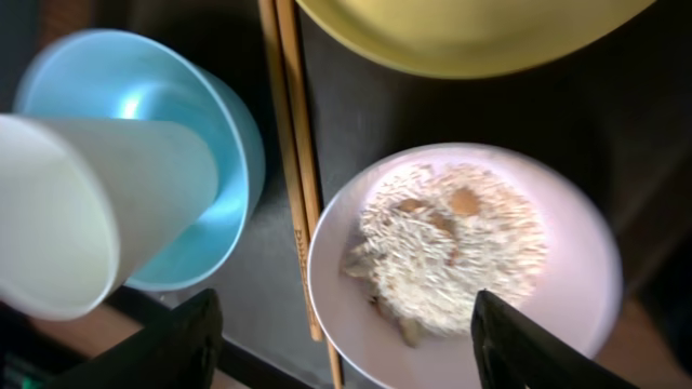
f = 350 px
Prompt: How far apart sideways are the gripper tips and the chopsticks seen at (289, 162), and in what direction, in cm?
Response: 2.9 centimetres to the left

